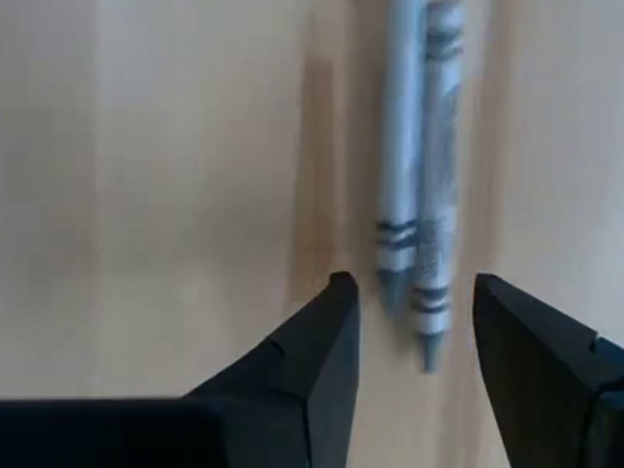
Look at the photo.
**Question:** alignment move for the grey-white crayon at (445,11)?
**Answer:** right by 0.5 centimetres, up by 5.9 centimetres

**Question:** The grey-white crayon at (445,11): how far in front of the fingers, along the direction the hand points?
**Answer:** approx. 2.7 centimetres

